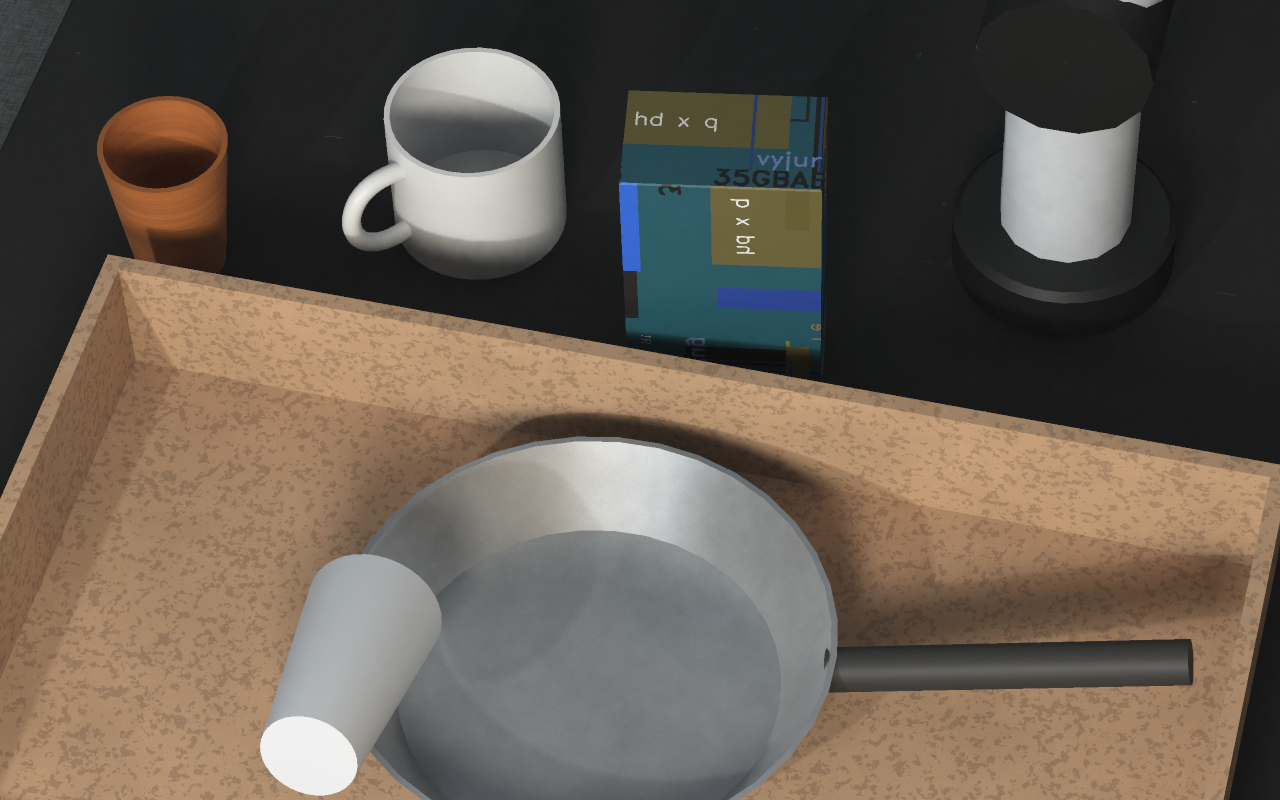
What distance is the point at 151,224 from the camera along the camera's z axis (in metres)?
2.17

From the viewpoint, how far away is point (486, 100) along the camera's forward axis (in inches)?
88.34

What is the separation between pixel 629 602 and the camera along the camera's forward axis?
81.83 inches

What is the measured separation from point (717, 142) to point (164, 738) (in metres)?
0.39

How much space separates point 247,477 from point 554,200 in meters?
0.22

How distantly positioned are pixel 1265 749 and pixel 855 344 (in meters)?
0.32

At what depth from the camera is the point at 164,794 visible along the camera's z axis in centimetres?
202.0

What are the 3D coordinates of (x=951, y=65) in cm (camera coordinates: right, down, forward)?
(17.0, -18.2, 230.9)

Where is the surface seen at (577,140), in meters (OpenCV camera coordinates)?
(-0.034, -0.140, 2.282)

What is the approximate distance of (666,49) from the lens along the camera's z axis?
2.32m

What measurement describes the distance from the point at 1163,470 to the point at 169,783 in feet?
1.64

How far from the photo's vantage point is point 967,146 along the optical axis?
7.453 ft

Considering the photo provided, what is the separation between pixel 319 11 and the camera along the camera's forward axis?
2349 millimetres

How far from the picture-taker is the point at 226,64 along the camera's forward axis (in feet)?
7.63

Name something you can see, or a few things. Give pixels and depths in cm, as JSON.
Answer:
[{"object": "cup", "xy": [169, 180], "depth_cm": 222.6}, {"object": "pan", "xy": [650, 632], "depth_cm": 206.7}]
